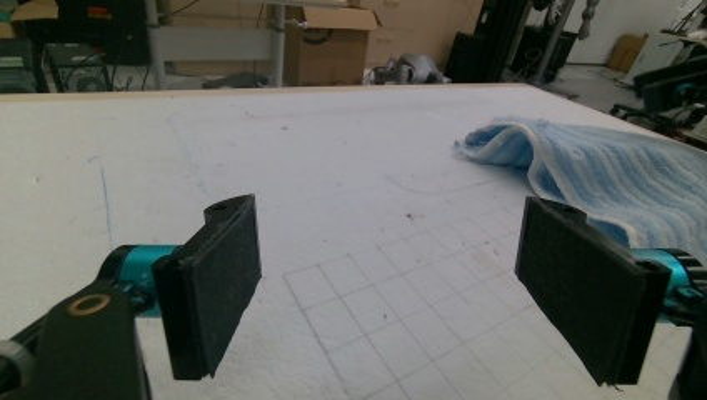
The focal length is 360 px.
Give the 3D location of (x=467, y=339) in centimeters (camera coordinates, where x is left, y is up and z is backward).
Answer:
(-5.3, -6.5, -16.9)

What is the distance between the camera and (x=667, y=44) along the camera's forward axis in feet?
10.601

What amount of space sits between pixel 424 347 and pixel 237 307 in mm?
106

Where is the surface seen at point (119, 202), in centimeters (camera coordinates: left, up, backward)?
(14.0, -0.1, -21.4)

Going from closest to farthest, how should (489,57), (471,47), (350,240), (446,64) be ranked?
(350,240)
(489,57)
(471,47)
(446,64)

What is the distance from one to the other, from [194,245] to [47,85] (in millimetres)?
1679

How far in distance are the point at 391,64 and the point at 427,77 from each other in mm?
380

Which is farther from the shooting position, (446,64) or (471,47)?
(446,64)

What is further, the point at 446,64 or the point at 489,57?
the point at 446,64

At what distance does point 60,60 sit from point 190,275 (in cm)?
167.7

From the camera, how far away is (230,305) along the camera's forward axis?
0.262 feet

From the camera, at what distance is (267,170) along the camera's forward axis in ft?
0.885

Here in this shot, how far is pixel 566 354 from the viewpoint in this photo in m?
0.170

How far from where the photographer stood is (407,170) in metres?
0.303

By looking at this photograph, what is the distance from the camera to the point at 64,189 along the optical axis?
0.216 meters

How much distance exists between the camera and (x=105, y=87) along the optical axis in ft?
4.420

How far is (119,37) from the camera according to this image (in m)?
2.072

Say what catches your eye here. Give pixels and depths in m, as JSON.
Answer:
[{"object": "cloth", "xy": [602, 167], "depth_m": 0.293}]
